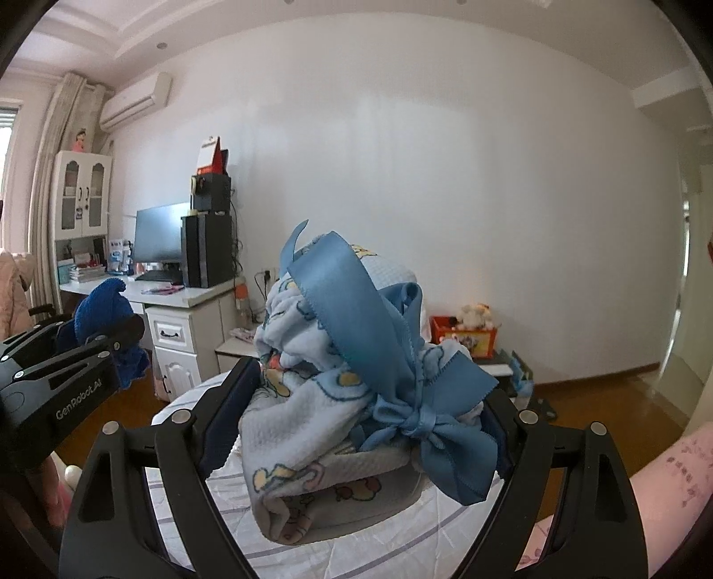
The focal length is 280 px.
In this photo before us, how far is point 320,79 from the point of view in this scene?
4.523 feet

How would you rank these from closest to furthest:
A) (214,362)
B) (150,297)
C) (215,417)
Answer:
(215,417)
(150,297)
(214,362)

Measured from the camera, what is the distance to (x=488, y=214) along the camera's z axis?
1.450 metres

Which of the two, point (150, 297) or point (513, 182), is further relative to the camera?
point (513, 182)

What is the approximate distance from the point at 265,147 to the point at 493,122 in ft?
4.725

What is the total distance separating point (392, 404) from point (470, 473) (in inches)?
1.38

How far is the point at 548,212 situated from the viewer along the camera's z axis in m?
1.397

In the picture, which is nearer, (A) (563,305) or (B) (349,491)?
(B) (349,491)

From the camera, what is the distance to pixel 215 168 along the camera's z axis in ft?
4.268

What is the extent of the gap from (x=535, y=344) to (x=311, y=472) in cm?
199.5

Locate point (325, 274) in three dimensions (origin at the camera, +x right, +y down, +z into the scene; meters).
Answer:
(-0.008, -0.004, 0.075)

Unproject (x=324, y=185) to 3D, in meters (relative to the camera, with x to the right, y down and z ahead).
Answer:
(-0.168, -0.591, 1.510)

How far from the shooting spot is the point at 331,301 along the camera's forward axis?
74 millimetres

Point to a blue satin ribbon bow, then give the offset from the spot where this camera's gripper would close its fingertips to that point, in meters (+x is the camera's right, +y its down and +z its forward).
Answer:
(395, 377), offset (0.010, -0.012, -0.057)

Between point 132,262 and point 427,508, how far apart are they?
95.74 inches

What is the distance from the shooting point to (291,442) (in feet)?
0.222

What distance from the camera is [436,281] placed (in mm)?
1554

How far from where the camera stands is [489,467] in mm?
61
